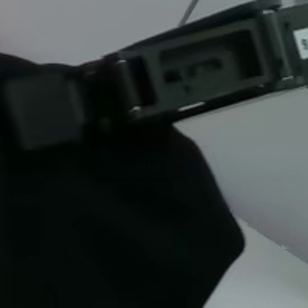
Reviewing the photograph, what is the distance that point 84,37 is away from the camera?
2.626 ft

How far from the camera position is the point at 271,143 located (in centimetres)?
77.3

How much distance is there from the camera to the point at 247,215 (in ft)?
2.571

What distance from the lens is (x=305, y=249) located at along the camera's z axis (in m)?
0.773

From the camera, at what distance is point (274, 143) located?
772 millimetres

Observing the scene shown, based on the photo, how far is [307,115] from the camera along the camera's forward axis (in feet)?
2.497

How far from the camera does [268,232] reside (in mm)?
777

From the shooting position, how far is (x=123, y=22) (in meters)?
0.789

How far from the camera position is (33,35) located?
0.811m
